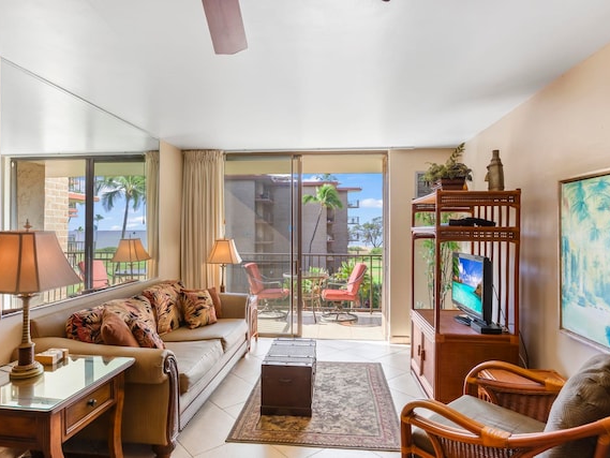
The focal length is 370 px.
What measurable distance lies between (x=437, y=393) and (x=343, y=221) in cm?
338

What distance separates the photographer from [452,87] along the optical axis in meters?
2.69

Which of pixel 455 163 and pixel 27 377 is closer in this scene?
pixel 27 377

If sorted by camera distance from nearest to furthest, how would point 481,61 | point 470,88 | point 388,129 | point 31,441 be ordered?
point 31,441 < point 481,61 < point 470,88 < point 388,129

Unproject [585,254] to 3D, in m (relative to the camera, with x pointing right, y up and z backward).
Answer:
(1.63, -0.15, -2.17)

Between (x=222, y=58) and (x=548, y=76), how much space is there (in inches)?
84.9

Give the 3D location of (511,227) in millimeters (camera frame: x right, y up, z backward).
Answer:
(1506, 7, -2709)

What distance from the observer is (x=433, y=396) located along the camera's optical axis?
2.78 m

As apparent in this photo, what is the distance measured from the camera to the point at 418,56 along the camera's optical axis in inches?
86.1

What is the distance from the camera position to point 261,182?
4.83 meters

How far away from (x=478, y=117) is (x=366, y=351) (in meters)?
2.77

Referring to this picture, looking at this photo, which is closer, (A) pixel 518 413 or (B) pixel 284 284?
(A) pixel 518 413

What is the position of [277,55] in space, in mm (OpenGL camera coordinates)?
(-165, 1018, -2145)

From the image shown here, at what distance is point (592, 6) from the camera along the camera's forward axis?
5.57 feet

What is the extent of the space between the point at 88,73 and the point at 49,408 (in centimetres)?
203

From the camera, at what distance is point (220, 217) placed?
4.73m

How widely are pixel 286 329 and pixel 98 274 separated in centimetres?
253

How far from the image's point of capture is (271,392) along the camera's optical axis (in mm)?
2750

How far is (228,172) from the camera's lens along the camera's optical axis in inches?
192

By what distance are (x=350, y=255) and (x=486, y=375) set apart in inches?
146

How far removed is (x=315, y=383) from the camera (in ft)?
11.0

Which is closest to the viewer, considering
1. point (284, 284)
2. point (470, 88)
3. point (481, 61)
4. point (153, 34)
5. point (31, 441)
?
point (31, 441)

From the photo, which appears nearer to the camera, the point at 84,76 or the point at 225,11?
the point at 225,11
